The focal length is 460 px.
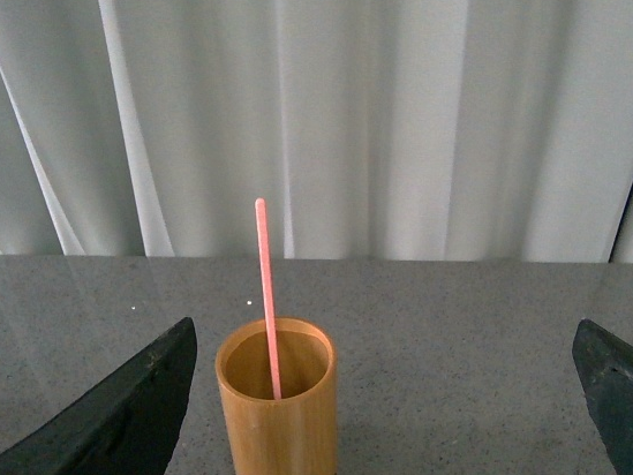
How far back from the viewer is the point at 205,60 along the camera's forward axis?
1.774ft

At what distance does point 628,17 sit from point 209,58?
464 mm

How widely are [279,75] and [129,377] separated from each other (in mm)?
481

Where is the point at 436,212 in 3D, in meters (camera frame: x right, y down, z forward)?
(0.158, -0.033, 0.596)

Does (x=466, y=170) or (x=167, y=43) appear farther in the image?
(x=466, y=170)

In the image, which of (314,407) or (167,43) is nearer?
(314,407)

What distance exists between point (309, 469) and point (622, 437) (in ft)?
0.915

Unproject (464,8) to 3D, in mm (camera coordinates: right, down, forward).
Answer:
(152, -236, 458)

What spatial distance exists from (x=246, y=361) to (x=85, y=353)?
0.868 feet

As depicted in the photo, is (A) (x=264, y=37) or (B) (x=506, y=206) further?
(B) (x=506, y=206)

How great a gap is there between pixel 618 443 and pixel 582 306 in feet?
1.751

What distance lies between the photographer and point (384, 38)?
1.676 ft

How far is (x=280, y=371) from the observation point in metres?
0.363

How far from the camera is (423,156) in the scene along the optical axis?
558 millimetres

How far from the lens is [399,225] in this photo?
0.622 m

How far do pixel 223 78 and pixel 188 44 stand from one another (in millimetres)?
57

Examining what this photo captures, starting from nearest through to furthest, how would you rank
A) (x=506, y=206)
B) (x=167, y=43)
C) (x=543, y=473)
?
(x=543, y=473) → (x=167, y=43) → (x=506, y=206)

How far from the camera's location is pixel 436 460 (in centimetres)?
38.1

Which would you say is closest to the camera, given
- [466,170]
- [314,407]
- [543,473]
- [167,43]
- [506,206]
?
[314,407]

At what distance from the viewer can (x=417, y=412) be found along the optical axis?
0.423 meters

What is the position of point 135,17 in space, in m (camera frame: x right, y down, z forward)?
(-0.190, -0.231, 0.484)

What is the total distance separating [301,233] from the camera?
0.632 metres

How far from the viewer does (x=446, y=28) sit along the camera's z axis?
1.550 ft
